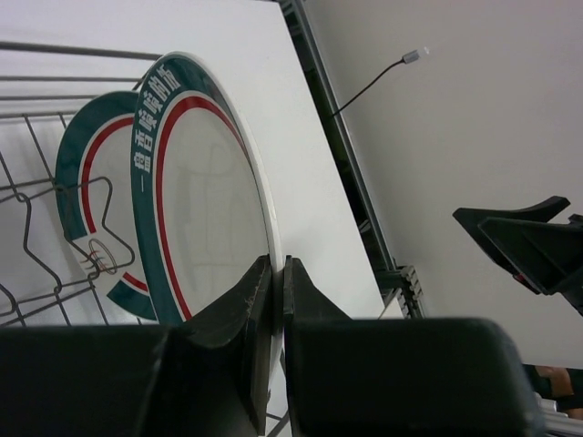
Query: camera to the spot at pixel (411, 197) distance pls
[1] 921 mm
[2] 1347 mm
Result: 1
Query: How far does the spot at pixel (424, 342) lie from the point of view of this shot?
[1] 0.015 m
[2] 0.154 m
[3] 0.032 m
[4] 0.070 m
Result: 3
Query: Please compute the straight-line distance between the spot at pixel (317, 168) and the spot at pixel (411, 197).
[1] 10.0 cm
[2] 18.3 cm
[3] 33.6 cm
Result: 3
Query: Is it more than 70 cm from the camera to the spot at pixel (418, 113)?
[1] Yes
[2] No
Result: 1
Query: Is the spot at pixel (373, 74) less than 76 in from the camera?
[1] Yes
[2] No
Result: 1
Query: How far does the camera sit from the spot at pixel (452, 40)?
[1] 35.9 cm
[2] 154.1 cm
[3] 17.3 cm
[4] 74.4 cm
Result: 4
